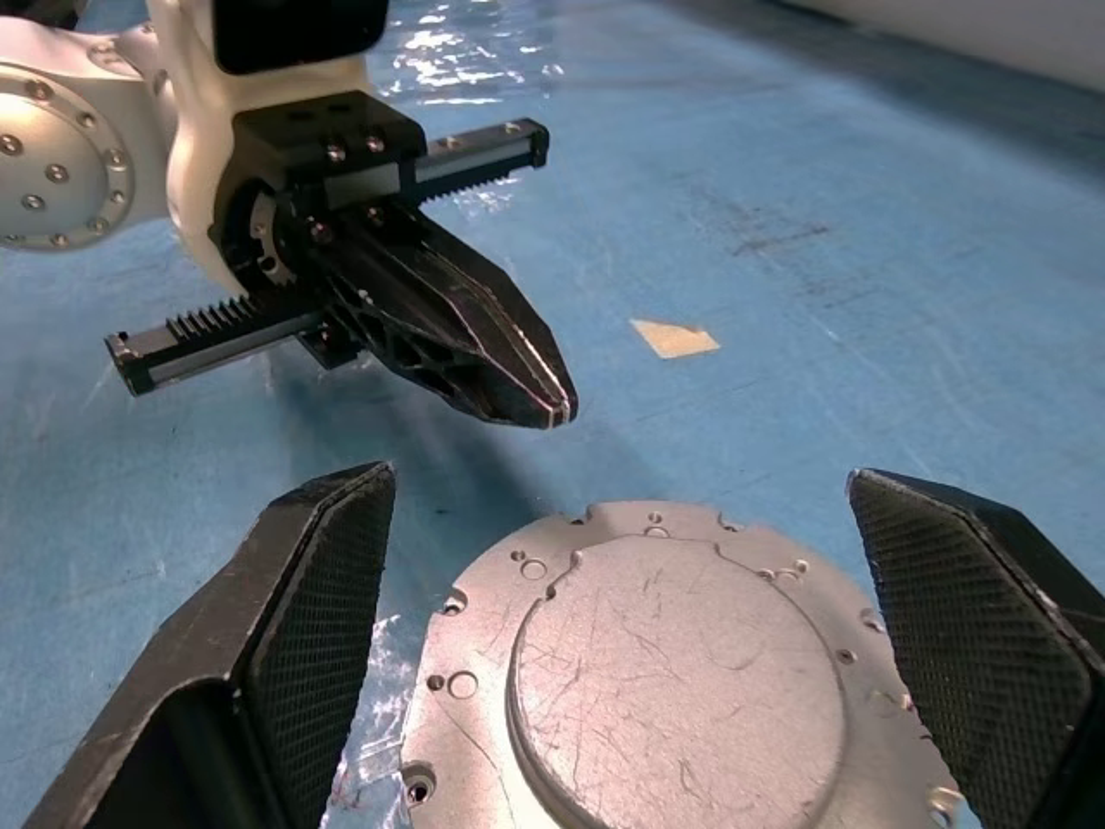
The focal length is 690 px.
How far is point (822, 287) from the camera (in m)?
0.30
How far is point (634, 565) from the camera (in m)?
0.12
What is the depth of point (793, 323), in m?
0.28
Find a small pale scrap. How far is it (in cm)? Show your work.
Position in the image: (675, 337)
Endpoints: (643, 338), (718, 345)
Apparent size = √((718 - 643)² + (345 - 338)²) = 75 px
Physical size ≈ 3.0 cm
Distance from the camera = focal length × physical size / apparent size = 690 × 3.0 / 75 = 27.6 cm
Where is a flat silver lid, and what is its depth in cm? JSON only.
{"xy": [682, 665], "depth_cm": 10.6}
